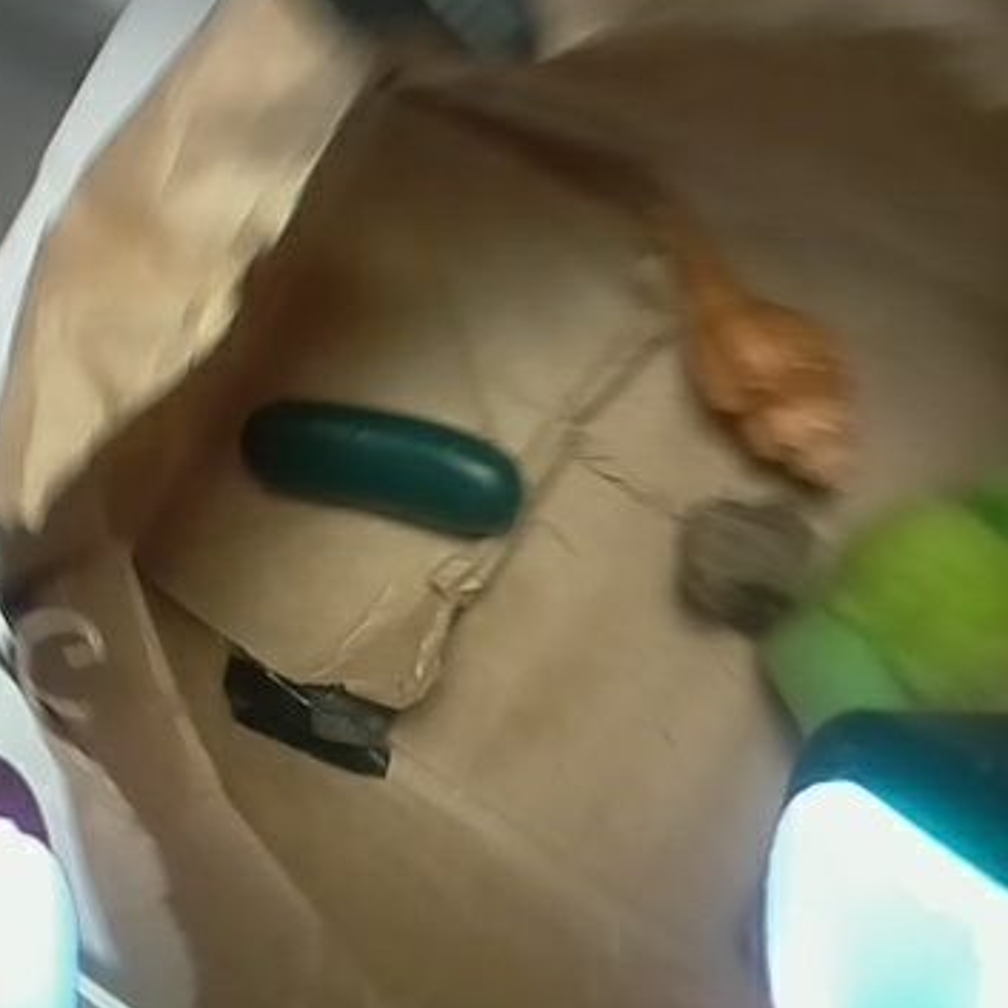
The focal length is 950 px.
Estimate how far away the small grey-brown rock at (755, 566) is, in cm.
21.3
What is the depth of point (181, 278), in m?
0.15
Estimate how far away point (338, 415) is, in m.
0.24
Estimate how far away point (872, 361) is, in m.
0.23
